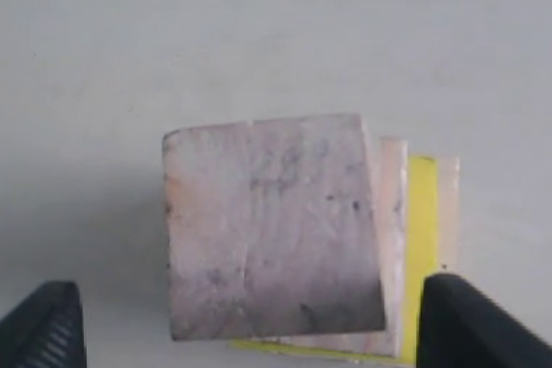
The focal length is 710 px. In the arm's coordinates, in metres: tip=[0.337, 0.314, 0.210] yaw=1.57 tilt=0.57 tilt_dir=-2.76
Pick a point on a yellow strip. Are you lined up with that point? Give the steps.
Yellow strip: at (422, 238)
Spot straight below the gripper: (260, 326)
Error right in the image ≈ 0.031 m
Error up in the image ≈ 0.019 m
Image right, in the arm's axes = (cos(yaw), sin(yaw)) = (cos(1.57), sin(1.57)) = (0.001, 1.000)
Image up, in the arm's axes = (-sin(yaw), cos(yaw)) = (-1.000, 0.001)
Move = error right × image right + error up × image up = 0.031 × (0.001, 1.000) + 0.019 × (-1.000, 0.001) = (-0.019, 0.031) m
Goal = tip + move = (0.337, 0.314) + (-0.019, 0.031) = (0.318, 0.345) m
Length of the move = √((-0.019)² + 0.031²) = 0.036 m
Lined up (within 0.02 m)? 0.036 ≥ 0.02, so no
